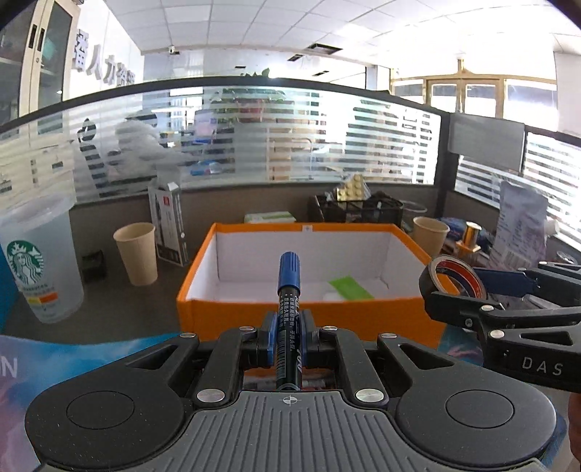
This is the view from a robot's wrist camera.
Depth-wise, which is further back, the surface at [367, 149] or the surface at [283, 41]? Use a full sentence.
Of the surface at [367, 149] and the surface at [283, 41], the more remote from the camera is the surface at [283, 41].
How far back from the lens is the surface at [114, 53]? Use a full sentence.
The estimated depth of the surface at [114, 53] from the camera is 2.03 m.
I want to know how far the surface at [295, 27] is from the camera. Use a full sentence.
Relative to the camera, the surface at [295, 27] sits at a depth of 2.98 m.
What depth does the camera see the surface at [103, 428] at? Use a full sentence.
From the look of it, the surface at [103, 428] is 0.04 m from the camera.
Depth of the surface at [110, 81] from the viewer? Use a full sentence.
Along the camera's viewing axis, the surface at [110, 81] is 2.15 m out.
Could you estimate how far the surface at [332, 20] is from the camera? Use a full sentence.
From where the picture was taken, the surface at [332, 20] is about 2.63 m away.
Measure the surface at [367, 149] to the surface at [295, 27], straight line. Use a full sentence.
Measured in 3D, the distance from the surface at [367, 149] to the surface at [295, 27] is 3.88 m.
